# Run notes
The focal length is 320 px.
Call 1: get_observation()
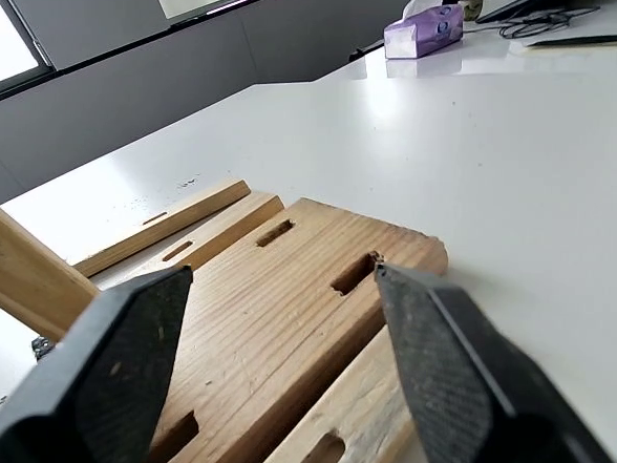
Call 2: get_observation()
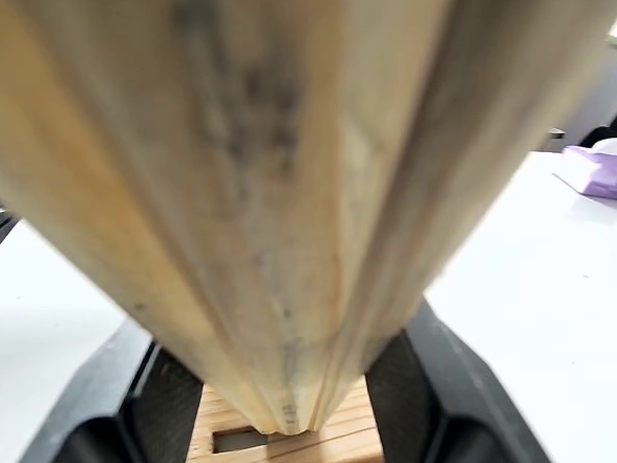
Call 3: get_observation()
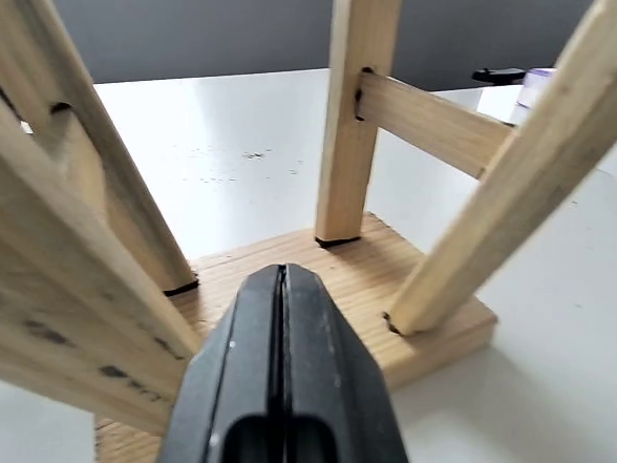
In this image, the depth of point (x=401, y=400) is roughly 177 mm.
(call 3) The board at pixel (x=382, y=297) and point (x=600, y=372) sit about 136 mm from each other.
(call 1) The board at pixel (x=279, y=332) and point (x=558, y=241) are 173 mm apart.
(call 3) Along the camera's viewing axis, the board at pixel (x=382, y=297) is 206 mm out.
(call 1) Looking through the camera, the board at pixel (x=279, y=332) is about 166 mm away.
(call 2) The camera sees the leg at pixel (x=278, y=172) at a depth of 40 mm.
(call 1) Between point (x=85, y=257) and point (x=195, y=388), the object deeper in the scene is point (x=85, y=257).
